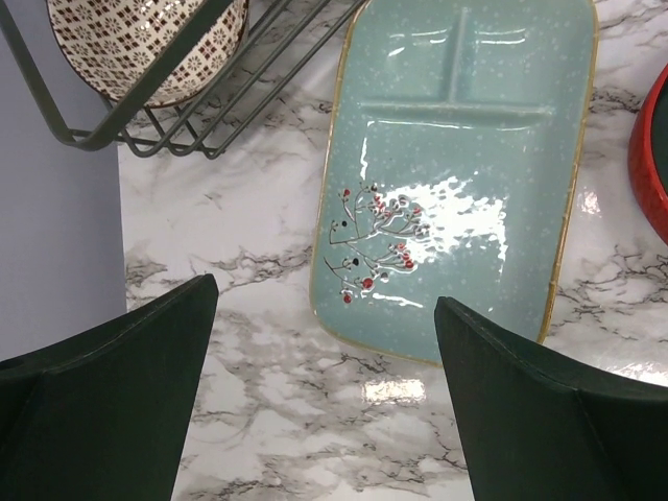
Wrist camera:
Has pixel <558, 54> got more than 44 cm of space between it and the camera?

No

depth from camera for pixel <559, 408>
Answer in a sentence.

The distance from the camera to pixel <559, 408> comes out to 6.5 cm.

What is the direct line distance between pixel <537, 106> and pixel <500, 376>? Answer in a sentence.

distance from pixel <537, 106> to pixel <500, 376> is roughly 19.1 cm

Camera-to-pixel <500, 376> range? Answer in a sentence.

The distance from the camera to pixel <500, 376> is 8.8 cm.

Which is closer to where the photo was taken from, pixel <77, 424> or pixel <452, 456>? Answer in a sentence.

The nearer to the camera, of pixel <77, 424> and pixel <452, 456>, is pixel <77, 424>.

